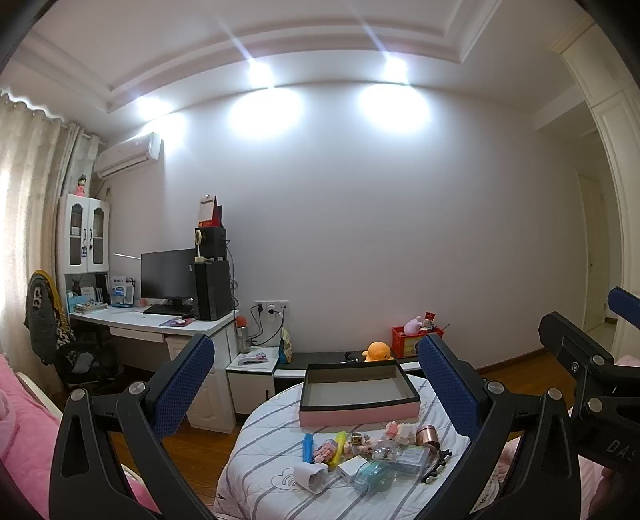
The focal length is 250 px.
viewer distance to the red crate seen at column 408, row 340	1.44 metres.
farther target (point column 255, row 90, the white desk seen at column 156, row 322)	Point column 255, row 90.
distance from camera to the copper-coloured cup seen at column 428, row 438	0.33 metres.
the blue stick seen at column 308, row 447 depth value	0.38 metres.
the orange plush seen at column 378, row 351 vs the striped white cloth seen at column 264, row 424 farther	The orange plush.
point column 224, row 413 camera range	1.20 metres.
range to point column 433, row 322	1.64 metres.
